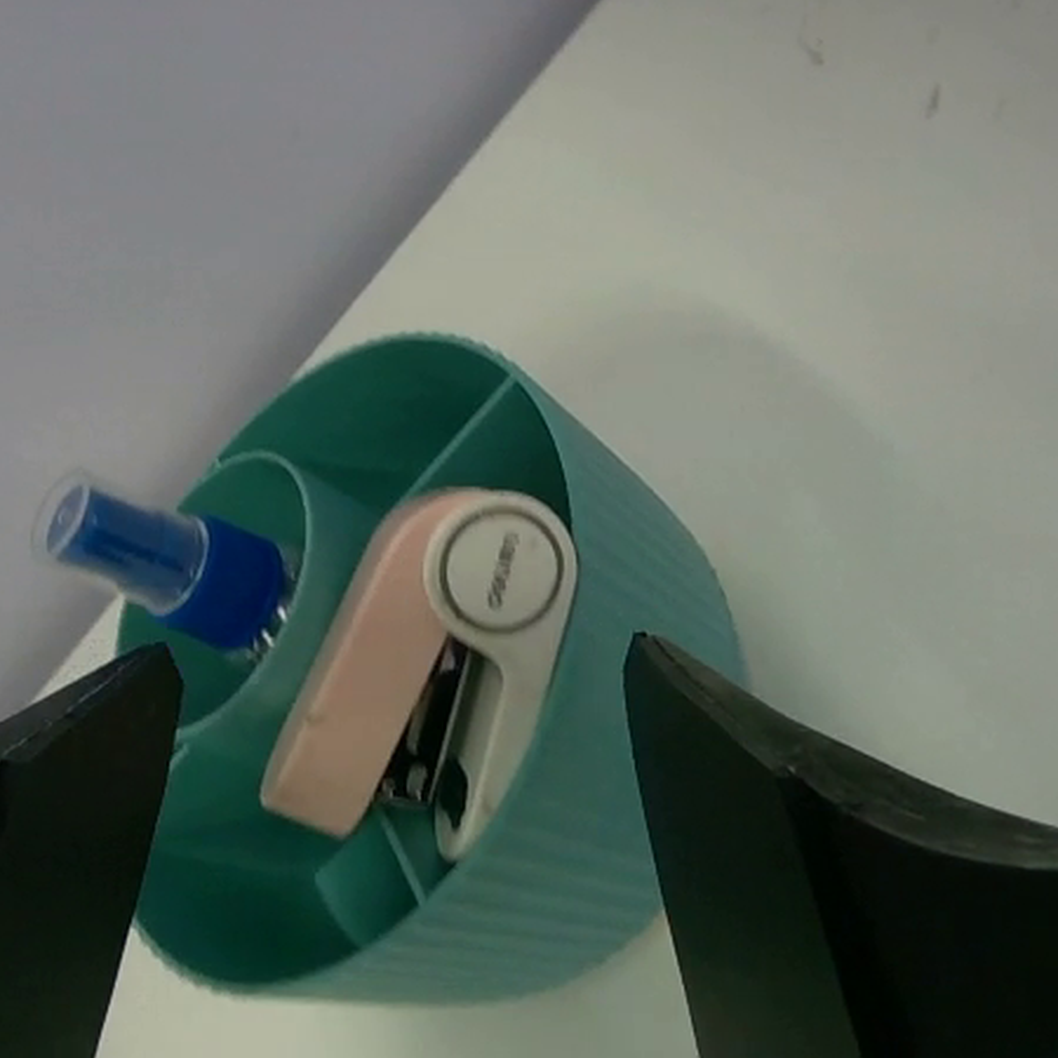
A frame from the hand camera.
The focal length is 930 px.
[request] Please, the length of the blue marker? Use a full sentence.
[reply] The longest side of the blue marker is approximately 4.6 cm.
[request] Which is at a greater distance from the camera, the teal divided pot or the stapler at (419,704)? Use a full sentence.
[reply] From the camera's viewpoint, the farther of the teal divided pot and the stapler at (419,704) is the teal divided pot.
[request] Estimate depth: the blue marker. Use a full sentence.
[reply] Measured from the camera, the blue marker is 16.4 cm away.
